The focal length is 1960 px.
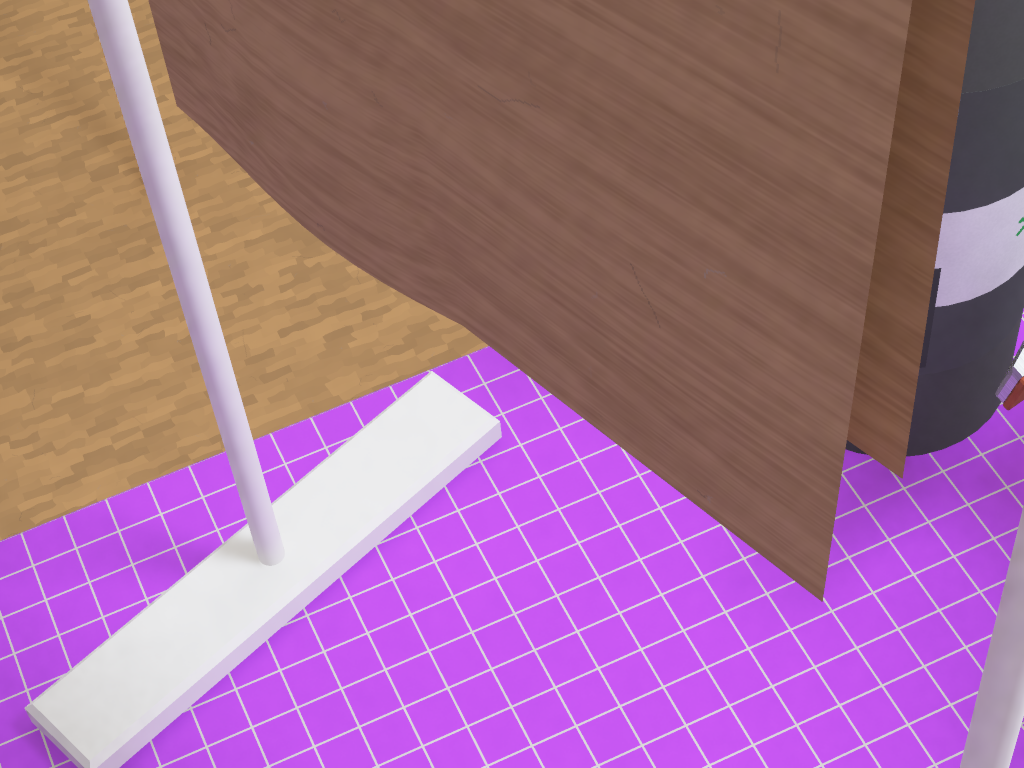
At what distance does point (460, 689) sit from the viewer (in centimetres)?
55.3

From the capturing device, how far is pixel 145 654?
0.55 metres

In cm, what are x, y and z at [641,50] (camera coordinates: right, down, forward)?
(1.7, -4.5, 26.3)

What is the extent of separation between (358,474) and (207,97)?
224mm

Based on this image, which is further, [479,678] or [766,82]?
[479,678]

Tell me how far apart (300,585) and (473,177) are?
269 mm

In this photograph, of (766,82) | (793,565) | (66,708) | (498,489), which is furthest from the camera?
(498,489)

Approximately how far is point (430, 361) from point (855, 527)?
1234 millimetres

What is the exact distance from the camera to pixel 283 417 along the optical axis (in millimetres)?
1768

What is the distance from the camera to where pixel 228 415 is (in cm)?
51.2

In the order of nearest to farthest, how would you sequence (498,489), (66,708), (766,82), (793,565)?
(766,82) → (793,565) → (66,708) → (498,489)

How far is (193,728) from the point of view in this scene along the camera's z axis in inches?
21.69

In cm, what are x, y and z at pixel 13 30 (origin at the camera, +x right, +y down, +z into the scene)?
(-54.1, -38.3, 212.2)

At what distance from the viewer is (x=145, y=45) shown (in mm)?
2093

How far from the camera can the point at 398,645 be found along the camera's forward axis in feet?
1.85

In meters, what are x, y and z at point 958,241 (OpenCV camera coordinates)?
(0.118, -0.038, 0.517)

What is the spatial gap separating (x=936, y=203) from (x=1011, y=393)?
0.720 ft

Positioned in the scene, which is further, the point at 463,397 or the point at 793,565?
the point at 463,397

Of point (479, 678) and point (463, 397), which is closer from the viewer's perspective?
point (479, 678)

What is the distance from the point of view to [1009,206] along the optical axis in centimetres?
51.4

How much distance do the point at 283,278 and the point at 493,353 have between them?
1.27m

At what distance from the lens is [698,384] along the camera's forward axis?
0.994 feet

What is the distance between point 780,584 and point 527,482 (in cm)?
8.3
